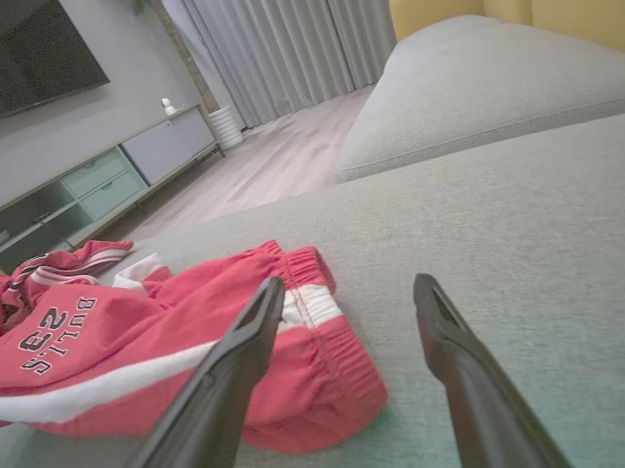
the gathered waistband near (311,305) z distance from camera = 0.15 m
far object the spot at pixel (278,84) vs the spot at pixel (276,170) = the spot at pixel (278,84)
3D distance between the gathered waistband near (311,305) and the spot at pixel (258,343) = 0.07 m
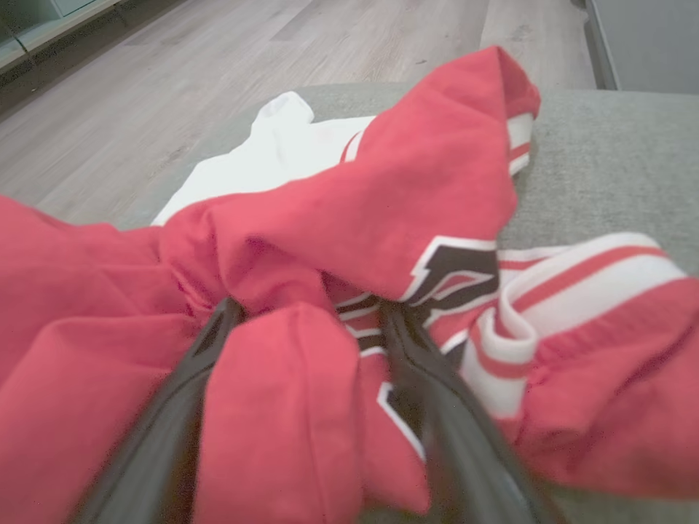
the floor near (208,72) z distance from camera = 1.15 m
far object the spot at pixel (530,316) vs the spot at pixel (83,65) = the spot at pixel (83,65)
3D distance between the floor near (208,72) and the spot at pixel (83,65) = 0.62 m
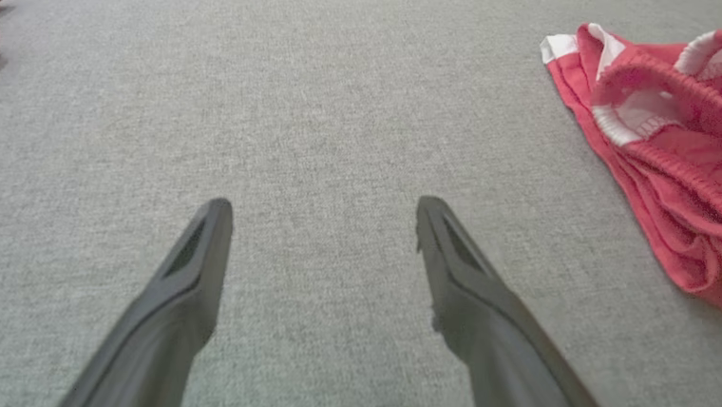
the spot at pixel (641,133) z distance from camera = 0.18 m
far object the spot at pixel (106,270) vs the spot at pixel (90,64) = the spot at pixel (90,64)
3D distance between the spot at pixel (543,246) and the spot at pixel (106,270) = 0.15 m
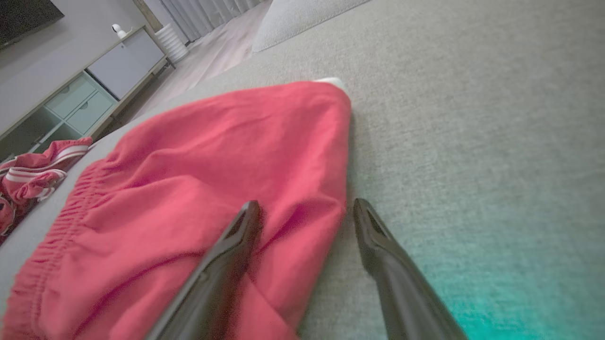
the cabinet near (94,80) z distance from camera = 1.80 m
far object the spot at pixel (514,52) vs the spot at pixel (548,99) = the spot at pixel (514,52)
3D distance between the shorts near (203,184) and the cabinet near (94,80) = 2.50 m
